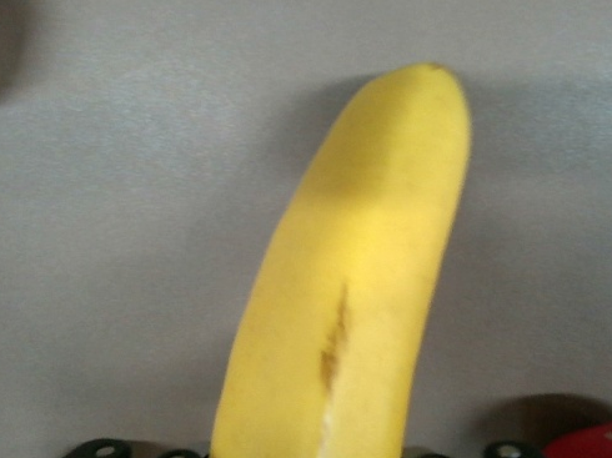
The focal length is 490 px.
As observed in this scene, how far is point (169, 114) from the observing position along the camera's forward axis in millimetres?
177

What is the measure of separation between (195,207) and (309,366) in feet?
0.329

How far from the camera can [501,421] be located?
0.627 ft

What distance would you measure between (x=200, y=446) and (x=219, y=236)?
7.9 cm

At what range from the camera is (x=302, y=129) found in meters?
0.174

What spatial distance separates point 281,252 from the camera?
0.117 m

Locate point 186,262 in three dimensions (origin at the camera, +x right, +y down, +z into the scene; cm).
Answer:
(-4.5, 1.3, 18.8)

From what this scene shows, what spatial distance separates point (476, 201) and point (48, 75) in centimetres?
15.8

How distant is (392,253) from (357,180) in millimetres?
20

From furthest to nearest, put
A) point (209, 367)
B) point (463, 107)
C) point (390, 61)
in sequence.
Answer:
point (209, 367)
point (390, 61)
point (463, 107)

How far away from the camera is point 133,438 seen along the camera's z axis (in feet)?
0.679

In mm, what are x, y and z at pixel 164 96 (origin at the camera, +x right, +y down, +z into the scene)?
(-49, -46, 176)

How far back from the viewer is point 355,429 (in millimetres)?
98

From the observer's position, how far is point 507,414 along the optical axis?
0.624 ft

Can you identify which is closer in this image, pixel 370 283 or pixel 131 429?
pixel 370 283

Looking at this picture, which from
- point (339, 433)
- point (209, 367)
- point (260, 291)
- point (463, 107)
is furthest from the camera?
point (209, 367)

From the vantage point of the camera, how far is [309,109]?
17.3cm

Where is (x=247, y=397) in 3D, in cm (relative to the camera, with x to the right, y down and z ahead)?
(-1.3, 3.7, 10.5)

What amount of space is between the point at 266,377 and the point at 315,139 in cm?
9.6

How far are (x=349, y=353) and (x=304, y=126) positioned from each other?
0.097 meters

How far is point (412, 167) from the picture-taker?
119 millimetres

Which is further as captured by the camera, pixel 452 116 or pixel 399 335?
pixel 452 116
